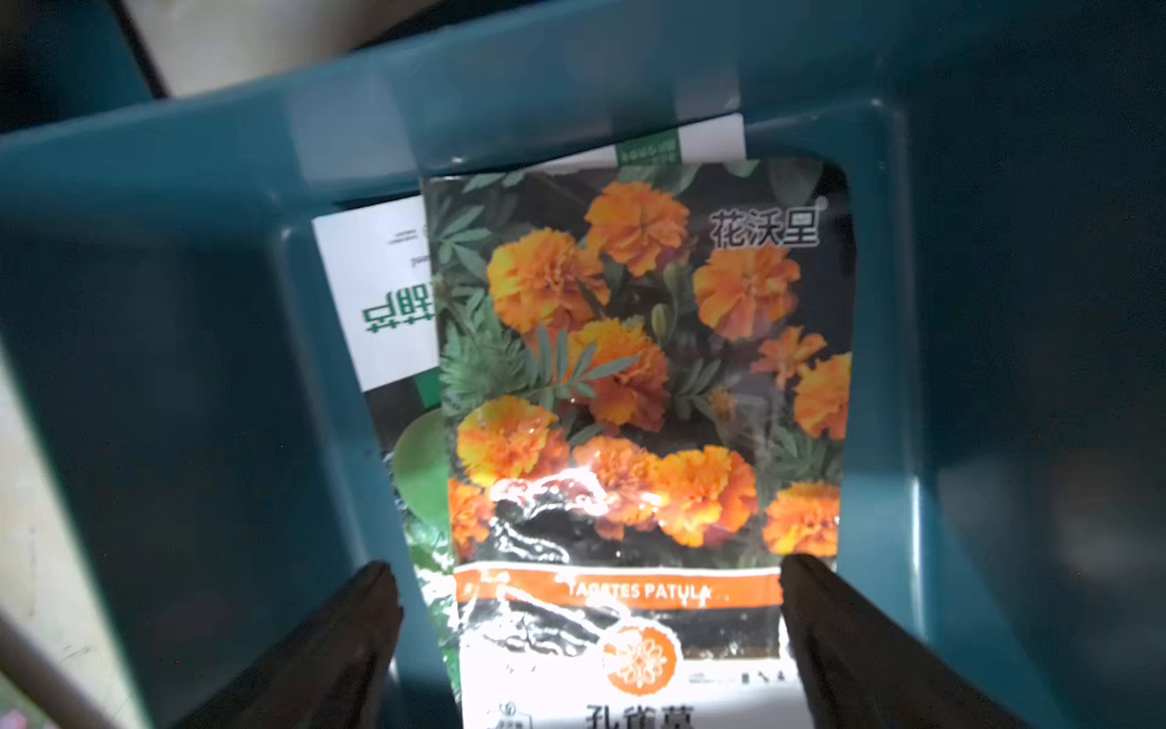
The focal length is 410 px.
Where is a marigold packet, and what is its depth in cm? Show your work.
Pixel: (644, 390)
Endpoints: (449, 449), (843, 440)
Apparent size = √((843 - 449)² + (449 - 440)²) = 394 px
Real size ≈ 11.0 cm
Distance from the camera = focal length × real size / apparent size = 410 × 11.0 / 394 = 11.4 cm
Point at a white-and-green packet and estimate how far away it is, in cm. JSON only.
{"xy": [385, 297], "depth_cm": 11.6}
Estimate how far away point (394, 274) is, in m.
0.115
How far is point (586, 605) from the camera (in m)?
0.120
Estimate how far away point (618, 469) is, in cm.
11.5
